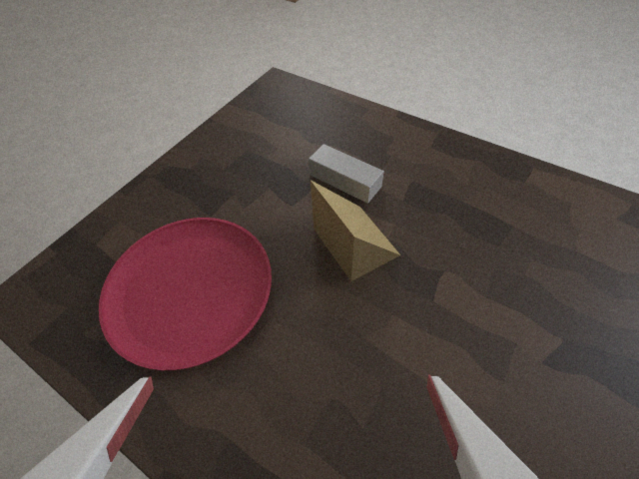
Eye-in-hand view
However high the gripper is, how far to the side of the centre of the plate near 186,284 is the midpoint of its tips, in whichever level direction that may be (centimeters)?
about 25 centimetres

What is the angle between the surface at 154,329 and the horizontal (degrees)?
about 0 degrees

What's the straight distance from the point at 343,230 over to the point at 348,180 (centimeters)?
about 14 centimetres

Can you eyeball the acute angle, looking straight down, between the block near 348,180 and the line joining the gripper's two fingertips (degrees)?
about 36 degrees

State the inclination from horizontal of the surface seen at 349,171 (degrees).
about 1 degree

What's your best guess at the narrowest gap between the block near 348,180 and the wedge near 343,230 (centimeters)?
about 1 centimetre

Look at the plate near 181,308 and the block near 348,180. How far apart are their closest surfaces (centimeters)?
about 14 centimetres

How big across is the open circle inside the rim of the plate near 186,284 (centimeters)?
about 20 centimetres

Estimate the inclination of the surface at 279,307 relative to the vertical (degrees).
about 90 degrees

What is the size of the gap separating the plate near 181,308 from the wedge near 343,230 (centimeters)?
about 8 centimetres

